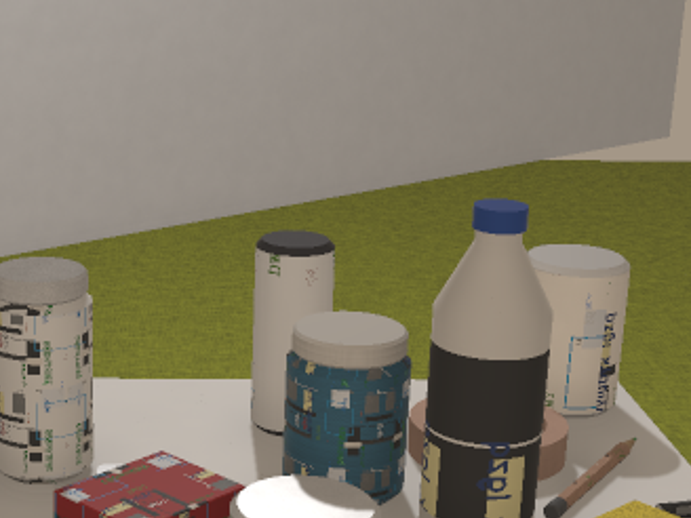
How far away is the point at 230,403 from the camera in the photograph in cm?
106.4

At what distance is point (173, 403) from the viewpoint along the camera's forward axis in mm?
1058

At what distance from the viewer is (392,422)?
0.892 m

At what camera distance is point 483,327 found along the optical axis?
0.823m

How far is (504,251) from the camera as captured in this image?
32.69 inches

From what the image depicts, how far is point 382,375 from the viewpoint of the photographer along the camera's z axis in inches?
34.61

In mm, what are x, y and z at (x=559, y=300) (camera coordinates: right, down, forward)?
(146, 29, 1045)

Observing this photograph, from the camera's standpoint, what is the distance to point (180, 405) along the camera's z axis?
105.4 cm

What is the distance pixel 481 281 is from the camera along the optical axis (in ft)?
2.718

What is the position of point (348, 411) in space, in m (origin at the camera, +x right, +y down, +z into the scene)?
(0.002, 0.090, 0.878)

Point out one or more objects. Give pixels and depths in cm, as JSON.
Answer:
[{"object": "jar", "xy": [41, 369], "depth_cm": 88.5}]
